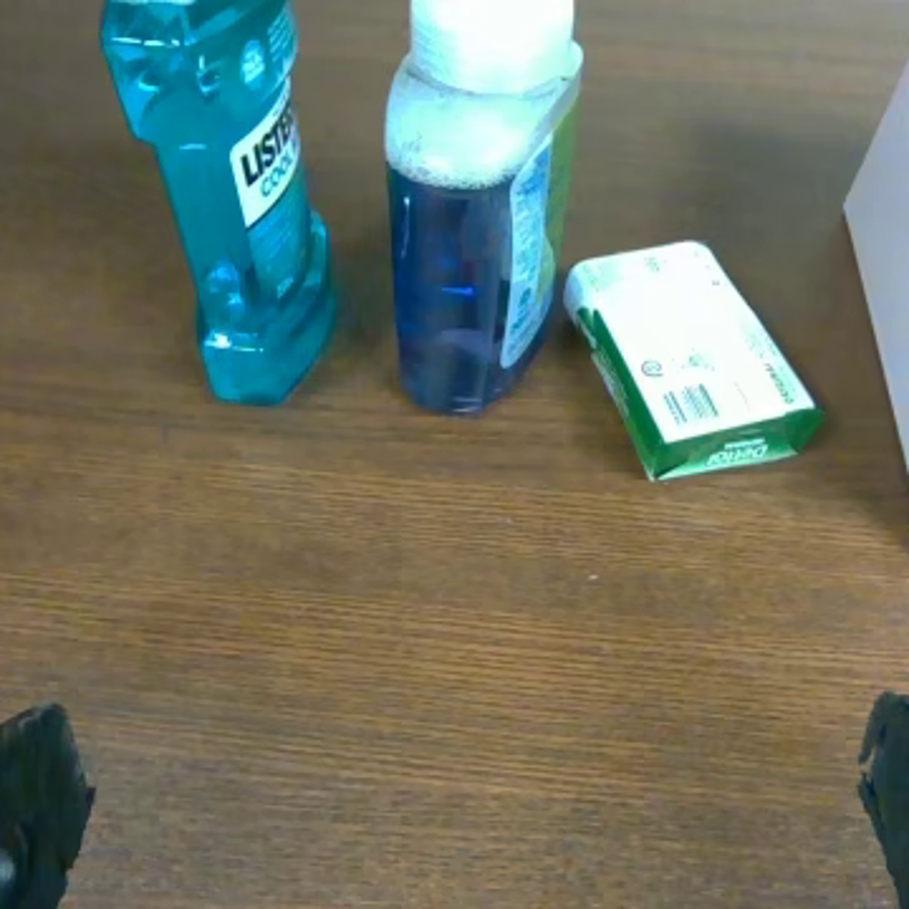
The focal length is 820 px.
Judging by the image, how wide do you think the small green-and-white carton is? Answer: Somewhere near 2.3 in.
What's the z-distance of the teal mouthwash bottle from the camera? Answer: Depth: 8.6 in.
For the small green-and-white carton and the white cap, whose distance to the camera is larger? Answer: The small green-and-white carton sits farther back.
Length of the straight line joining the teal mouthwash bottle at (236, 188) and the small green-and-white carton at (698, 359)? Answer: roughly 5.9 in
